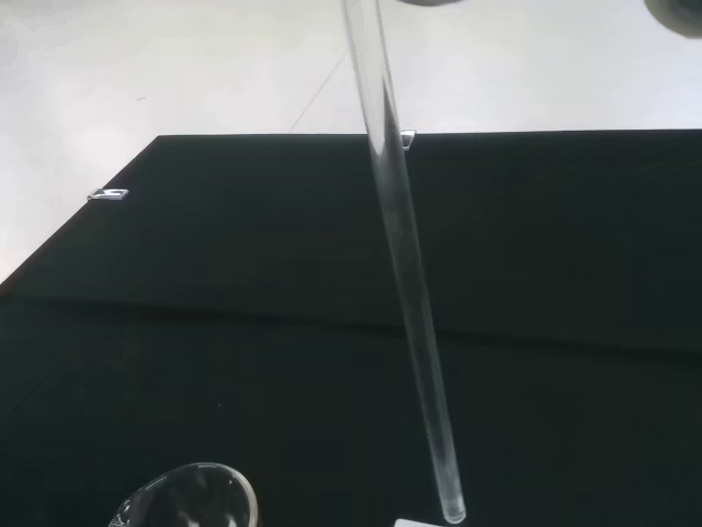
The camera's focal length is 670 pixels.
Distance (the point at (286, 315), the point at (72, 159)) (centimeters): 230.8
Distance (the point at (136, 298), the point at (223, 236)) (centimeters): 11.1
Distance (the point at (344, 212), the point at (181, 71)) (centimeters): 273.4
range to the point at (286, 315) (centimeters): 57.2
